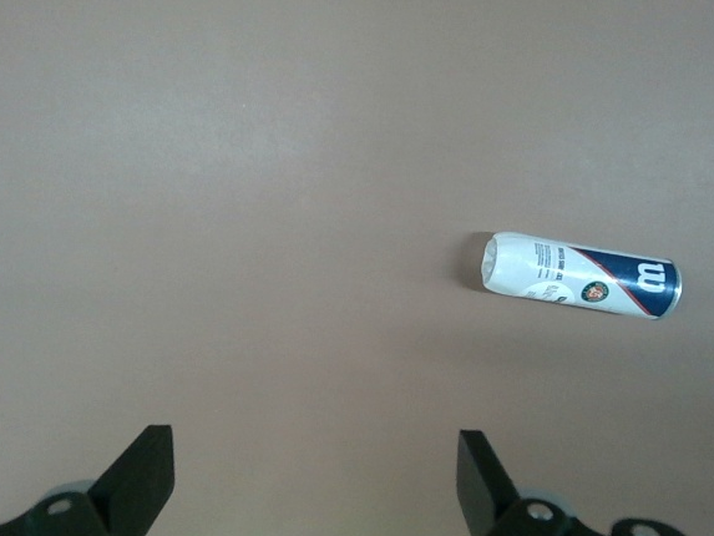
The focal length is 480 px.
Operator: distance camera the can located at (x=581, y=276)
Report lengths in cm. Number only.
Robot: 55.2
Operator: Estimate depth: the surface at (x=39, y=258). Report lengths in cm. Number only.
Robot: 63.1
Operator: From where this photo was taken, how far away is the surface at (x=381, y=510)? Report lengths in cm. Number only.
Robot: 67.8
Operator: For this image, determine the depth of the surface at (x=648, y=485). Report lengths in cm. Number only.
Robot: 66.7
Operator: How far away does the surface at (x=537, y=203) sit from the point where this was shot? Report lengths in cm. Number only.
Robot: 61.3
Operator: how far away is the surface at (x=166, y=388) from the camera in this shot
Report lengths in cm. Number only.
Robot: 65.5
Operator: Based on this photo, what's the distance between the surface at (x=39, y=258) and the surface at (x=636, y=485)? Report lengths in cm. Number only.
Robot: 87.0
